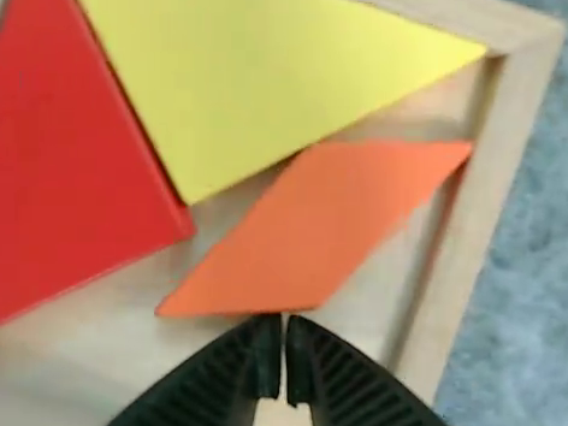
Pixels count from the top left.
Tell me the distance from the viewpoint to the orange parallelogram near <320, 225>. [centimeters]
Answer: Approximately 11.0 cm
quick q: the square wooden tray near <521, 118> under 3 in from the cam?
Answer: No
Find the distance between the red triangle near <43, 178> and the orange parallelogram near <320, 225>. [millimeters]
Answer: Approximately 56 mm
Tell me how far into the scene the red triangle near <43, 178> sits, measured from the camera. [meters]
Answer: Approximately 0.112 m
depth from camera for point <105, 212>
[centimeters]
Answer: Approximately 11.2 cm
